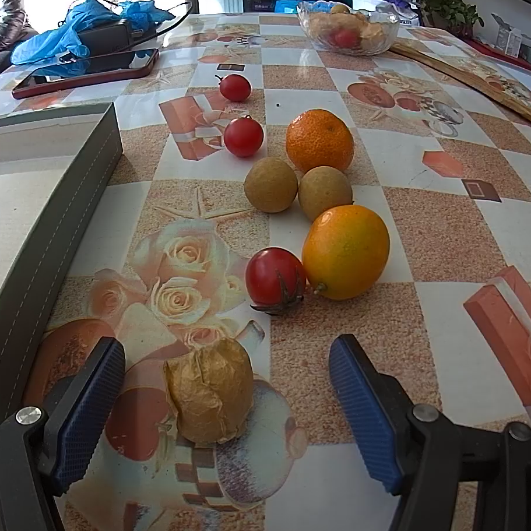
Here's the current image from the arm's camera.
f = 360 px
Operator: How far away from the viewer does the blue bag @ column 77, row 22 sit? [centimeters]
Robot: The camera is 35 centimeters from the blue bag @ column 77, row 22.
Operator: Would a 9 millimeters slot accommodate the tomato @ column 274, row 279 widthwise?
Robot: No
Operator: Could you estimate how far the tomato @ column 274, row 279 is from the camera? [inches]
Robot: Maybe 5 inches.
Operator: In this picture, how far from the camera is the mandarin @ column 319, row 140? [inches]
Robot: Maybe 7 inches.
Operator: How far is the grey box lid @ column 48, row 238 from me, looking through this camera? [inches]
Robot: Depth: 5 inches.
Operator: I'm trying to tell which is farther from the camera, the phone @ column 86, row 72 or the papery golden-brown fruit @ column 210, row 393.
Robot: Farther: the phone
